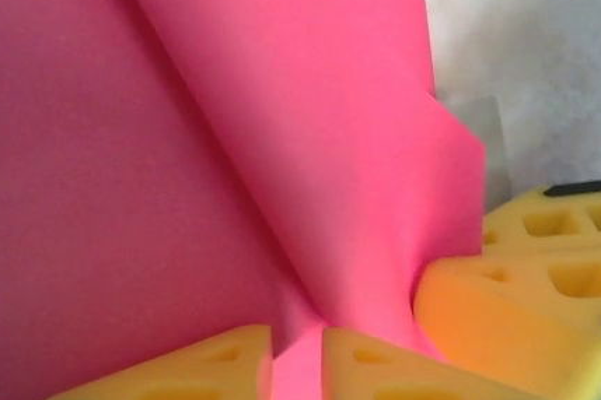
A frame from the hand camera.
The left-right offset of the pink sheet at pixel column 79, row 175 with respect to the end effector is three centimetres left.
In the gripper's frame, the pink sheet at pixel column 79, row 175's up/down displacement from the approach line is four centimetres up.
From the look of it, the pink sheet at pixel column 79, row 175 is seven centimetres from the camera.
